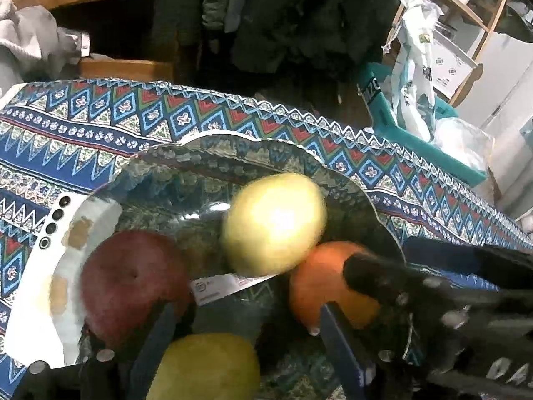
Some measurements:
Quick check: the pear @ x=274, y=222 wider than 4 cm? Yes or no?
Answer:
yes
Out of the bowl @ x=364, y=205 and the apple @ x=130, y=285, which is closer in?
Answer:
apple
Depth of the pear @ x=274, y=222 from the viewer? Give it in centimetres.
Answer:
15.0
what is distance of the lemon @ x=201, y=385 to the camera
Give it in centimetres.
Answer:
10.9
